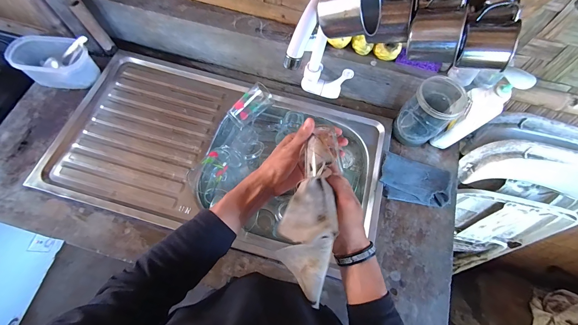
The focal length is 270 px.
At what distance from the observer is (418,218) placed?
0.612m

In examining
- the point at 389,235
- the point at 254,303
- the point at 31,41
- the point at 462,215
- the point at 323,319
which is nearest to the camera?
the point at 254,303

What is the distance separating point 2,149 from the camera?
24.81 inches

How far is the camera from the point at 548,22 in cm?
52.6

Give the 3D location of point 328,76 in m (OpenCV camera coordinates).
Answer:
(0.098, -0.212, 0.675)

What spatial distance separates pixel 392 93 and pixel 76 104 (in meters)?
0.778

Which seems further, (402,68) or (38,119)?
(38,119)

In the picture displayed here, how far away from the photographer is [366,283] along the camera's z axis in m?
0.377

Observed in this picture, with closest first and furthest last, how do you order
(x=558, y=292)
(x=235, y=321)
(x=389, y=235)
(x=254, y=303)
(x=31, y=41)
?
(x=235, y=321)
(x=254, y=303)
(x=389, y=235)
(x=31, y=41)
(x=558, y=292)

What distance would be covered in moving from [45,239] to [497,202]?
1.743m

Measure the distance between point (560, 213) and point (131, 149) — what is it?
1121mm

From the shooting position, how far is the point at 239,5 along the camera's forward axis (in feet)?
2.169

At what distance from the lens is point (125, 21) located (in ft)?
2.313

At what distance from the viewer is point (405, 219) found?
60.6 cm

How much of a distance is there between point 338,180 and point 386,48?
36.4 centimetres

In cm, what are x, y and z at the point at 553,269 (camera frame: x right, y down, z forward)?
(110.5, 44.5, 114.9)

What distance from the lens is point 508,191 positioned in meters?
0.781

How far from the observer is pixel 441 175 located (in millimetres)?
622

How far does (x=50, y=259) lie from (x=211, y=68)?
125.4 centimetres

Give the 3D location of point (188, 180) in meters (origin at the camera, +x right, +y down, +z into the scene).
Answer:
(-0.225, 0.041, 0.617)

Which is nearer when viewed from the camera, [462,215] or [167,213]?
[167,213]

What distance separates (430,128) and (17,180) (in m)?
0.910
